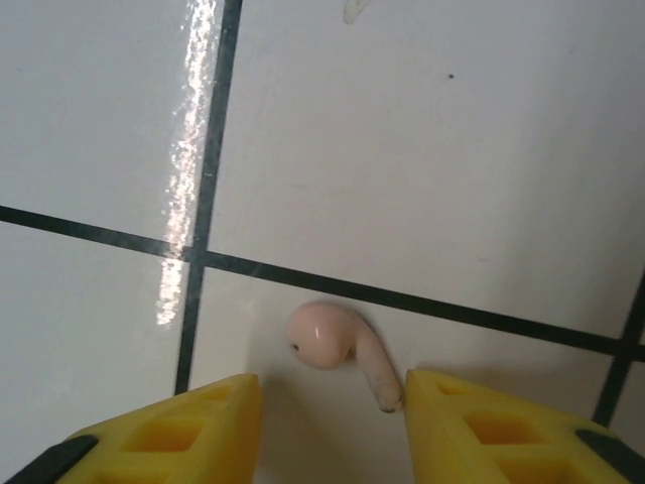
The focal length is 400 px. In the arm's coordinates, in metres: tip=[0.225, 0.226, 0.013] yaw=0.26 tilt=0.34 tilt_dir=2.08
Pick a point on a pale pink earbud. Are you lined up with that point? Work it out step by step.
Pale pink earbud: at (326, 332)
Spot straight below the gripper: (332, 383)
Error right in the picture ≈ -0.001 m
Error up in the picture ≈ 0.015 m
Picture right, in the arm's axes = (cos(yaw), sin(yaw)) = (cos(0.26), sin(0.26)) = (0.966, 0.257)
Picture up, in the arm's axes = (-sin(yaw), cos(yaw)) = (-0.257, 0.966)
Move = error right × picture right + error up × picture up = -0.001 × (0.966, 0.257) + 0.015 × (-0.257, 0.966) = (-0.005, 0.014) m
Target = tip + move = (0.225, 0.226) + (-0.005, 0.014) = (0.220, 0.240) m
Distance to move = √((-0.005)² + 0.014²) = 0.015 m
Lined up (within 0.02 m)? 0.015 < 0.02, so yes
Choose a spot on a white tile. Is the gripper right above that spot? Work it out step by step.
White tile: at (482, 189)
Spot straight below the gripper: (332, 383)
Error right in the picture ≈ 0.034 m
Error up in the picture ≈ 0.046 m
Picture right, in the arm's axes = (cos(yaw), sin(yaw)) = (cos(0.26), sin(0.26)) = (0.966, 0.257)
Picture up, in the arm's axes = (-sin(yaw), cos(yaw)) = (-0.257, 0.966)
Move = error right × picture right + error up × picture up = 0.034 × (0.966, 0.257) + 0.046 × (-0.257, 0.966) = (0.021, 0.053) m
Target = tip + move = (0.225, 0.226) + (0.021, 0.053) = (0.246, 0.279) m
Distance to move = √(0.021² + 0.053²) = 0.057 m
Lined up (within 0.02 m)? 0.057 ≥ 0.02, so no
